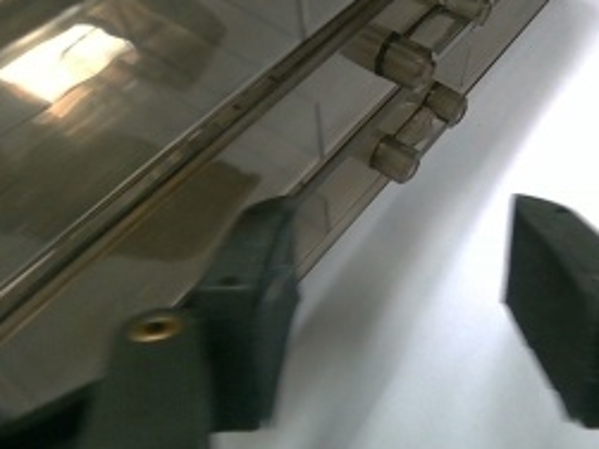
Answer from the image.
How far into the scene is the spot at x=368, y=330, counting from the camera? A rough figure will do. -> Around 14cm
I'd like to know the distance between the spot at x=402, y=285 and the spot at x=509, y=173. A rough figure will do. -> Around 5cm
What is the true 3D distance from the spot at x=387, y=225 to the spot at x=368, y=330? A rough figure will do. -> Around 3cm
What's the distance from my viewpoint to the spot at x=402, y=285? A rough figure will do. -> Around 14cm
